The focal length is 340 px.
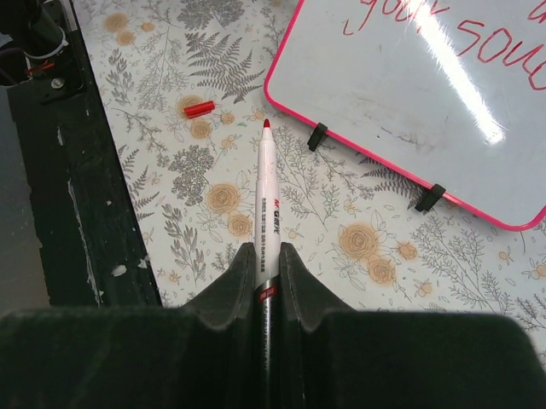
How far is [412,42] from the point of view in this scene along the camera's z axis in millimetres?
358

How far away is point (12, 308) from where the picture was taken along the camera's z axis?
0.39m

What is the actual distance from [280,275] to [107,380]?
80 millimetres

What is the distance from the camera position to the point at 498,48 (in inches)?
13.00

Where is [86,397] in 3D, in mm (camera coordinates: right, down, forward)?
(-18, 18, 32)

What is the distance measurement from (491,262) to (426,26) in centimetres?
26.7

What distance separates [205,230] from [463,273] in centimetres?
30.0

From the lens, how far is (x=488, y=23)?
1.083 ft

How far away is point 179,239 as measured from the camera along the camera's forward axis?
1.320 ft

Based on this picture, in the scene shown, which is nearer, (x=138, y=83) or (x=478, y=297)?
(x=478, y=297)

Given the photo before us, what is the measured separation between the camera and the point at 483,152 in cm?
35.1

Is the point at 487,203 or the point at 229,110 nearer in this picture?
the point at 487,203

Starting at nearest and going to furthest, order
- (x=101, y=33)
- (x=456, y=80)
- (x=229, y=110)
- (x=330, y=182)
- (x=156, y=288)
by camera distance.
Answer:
(x=456, y=80), (x=156, y=288), (x=330, y=182), (x=229, y=110), (x=101, y=33)

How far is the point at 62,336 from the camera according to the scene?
34 millimetres

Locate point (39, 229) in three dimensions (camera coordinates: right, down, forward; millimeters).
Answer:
(-294, 27, 417)

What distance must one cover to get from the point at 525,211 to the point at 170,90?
46.3 centimetres

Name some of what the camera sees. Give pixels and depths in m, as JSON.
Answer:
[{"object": "white marker", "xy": [267, 196], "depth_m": 0.136}]

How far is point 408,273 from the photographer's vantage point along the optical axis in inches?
14.74
